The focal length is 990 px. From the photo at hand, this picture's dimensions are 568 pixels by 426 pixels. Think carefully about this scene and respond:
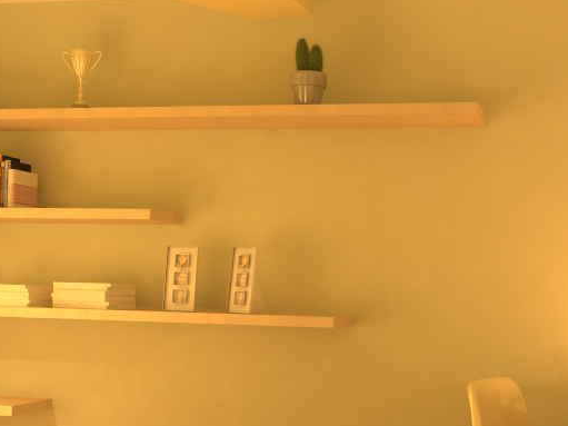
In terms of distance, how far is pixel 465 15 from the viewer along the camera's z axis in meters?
3.93

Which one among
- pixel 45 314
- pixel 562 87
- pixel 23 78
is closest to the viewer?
pixel 562 87

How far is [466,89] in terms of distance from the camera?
3.90 metres

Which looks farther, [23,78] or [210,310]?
[23,78]

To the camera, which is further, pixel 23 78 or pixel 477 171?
pixel 23 78

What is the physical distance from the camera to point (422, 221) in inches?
154

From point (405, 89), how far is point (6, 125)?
169 cm

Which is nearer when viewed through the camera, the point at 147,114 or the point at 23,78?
the point at 147,114

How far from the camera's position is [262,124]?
13.2ft

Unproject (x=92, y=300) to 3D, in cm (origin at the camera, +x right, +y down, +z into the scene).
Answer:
(-76, 35, 402)

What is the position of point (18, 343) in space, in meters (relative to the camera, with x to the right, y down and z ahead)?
(-1.16, 0.57, 4.42)

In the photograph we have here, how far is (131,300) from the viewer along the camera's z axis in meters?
4.14

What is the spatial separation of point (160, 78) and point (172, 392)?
1.33m

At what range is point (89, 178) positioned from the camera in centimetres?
438

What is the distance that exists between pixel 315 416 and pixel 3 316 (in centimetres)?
132

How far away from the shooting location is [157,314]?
12.8 ft

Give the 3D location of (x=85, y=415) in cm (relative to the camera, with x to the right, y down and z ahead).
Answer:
(-85, 87, 429)

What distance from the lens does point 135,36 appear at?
4.36 metres

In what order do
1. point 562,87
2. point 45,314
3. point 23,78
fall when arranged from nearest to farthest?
point 562,87, point 45,314, point 23,78

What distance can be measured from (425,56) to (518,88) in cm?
40

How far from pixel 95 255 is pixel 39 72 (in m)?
0.84

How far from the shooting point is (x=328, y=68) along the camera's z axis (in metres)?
4.09

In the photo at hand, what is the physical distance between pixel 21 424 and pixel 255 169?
5.00 feet
